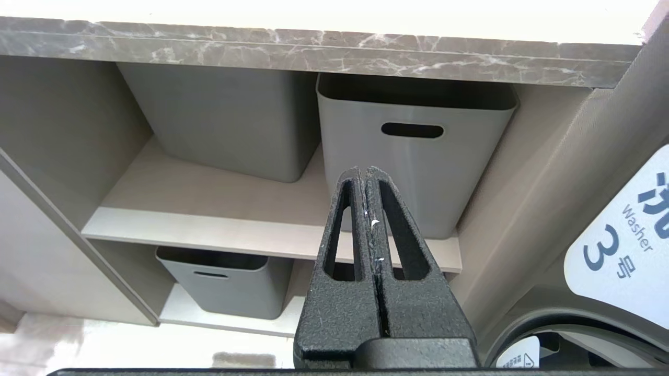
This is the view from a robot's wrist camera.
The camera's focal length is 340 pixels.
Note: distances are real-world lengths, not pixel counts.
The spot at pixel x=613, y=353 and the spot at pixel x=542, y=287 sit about 10.0 cm from each other.
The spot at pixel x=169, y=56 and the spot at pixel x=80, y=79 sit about 46.4 cm from each other.
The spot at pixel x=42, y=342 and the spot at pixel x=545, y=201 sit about 127.3 cm from each other.
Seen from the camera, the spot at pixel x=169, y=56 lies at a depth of 30.6 cm.
